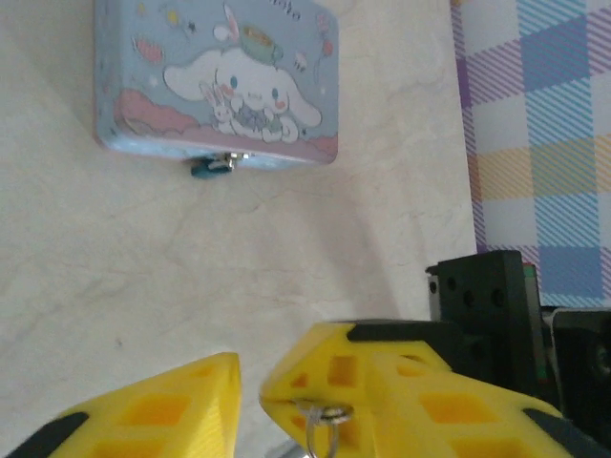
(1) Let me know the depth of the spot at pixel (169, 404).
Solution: Its depth is about 0.072 metres.
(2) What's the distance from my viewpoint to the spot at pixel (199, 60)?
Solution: Estimated at 0.235 metres.
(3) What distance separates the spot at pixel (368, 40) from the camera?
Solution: Roughly 0.465 metres from the viewpoint.
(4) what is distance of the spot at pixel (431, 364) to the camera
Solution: About 0.121 metres from the camera.
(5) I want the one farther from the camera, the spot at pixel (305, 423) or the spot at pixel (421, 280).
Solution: The spot at pixel (421, 280) is further.
